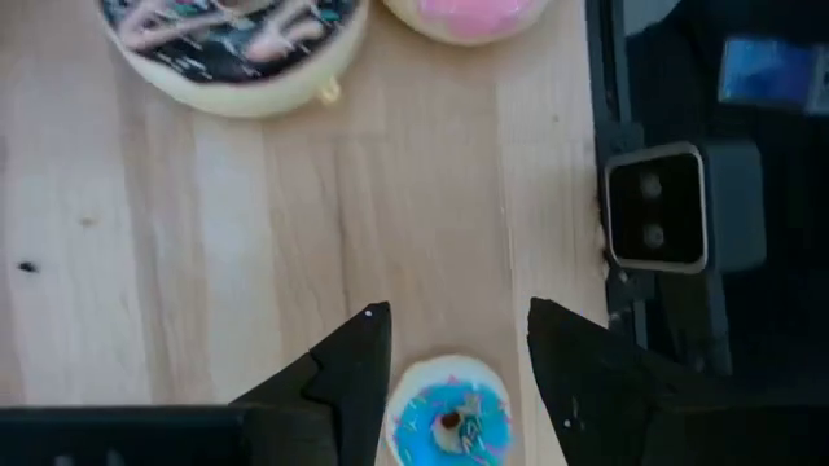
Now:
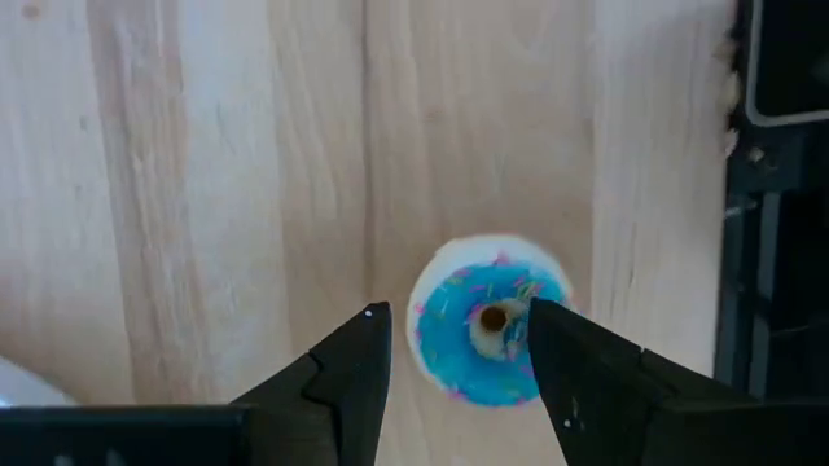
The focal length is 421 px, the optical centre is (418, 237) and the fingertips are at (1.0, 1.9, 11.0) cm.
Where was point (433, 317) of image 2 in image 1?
[406, 428]
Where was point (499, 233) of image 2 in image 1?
[450, 354]
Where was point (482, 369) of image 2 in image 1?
[445, 460]
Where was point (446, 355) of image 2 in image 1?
[417, 454]
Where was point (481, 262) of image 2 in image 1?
[438, 382]
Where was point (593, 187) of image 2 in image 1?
[514, 312]
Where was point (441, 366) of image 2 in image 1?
[414, 463]
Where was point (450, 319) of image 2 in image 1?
[419, 428]
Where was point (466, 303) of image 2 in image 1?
[429, 415]
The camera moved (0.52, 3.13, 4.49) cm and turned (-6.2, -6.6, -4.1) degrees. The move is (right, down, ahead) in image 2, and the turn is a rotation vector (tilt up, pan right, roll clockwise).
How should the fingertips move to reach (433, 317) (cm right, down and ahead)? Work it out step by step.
Match in image 1: (406, 428)
Lens distortion: small
Corrected for the turn = (406, 428) rotated by (6.2, 6.6, 4.1) degrees = (443, 376)
Shift in y = 376 − 317 = 59 px
Pixels from centre = 376 − 237 = 139 px
Depth = (focal length × move down − pixels from centre × move ahead) / shift = (421 × 3.13 − 139 × 4.49) / 59 = (1317.73 − 624.11) / 59 = 693.62 / 59 = 11.8 cm
Right of the camera = (x − centre x) × depth / focal length = (433 − 418) × 11.8 / 421 = 0.4 cm
Down from the camera = (y − centre y) × depth / focal length = (317 − 237) × 11.8 / 421 = 2.2 cm
Offset = (right, down, depth) − fingertips = (0.4, 2.2, 11.8) − (1.0, 1.9, 11.0) = (-0.6, 0.3, 0.8) cm
Is that point where the fingertips would close? maybe
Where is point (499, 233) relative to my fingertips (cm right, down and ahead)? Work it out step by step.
Match in image 1: (450, 354)
Lens distortion: small
Corrected for the turn = (450, 354) rotated by (6.2, 6.6, 4.1) degrees = (491, 311)
Shift in y = 311 − 233 = 78 px
Pixels from centre = 311 − 237 = 74 px
Depth = (focal length × move down − pixels from centre × move ahead) / shift = (421 × 3.13 − 74 × 4.49) / 78 = (1317.73 − 332.26) / 78 = 985.47 / 78 = 12.6 cm
Right of the camera = (x − centre x) × depth / focal length = (499 − 418) × 12.6 / 421 = 2.4 cm
Down from the camera = (y − centre y) × depth / focal length = (233 − 237) × 12.6 / 421 = -0.1 cm
Offset = (right, down, depth) − fingertips = (2.4, -0.1, 12.6) − (1.0, 1.9, 11.0) = (1.4, -2.0, 1.6) cm
Is that point where the fingertips would close? no
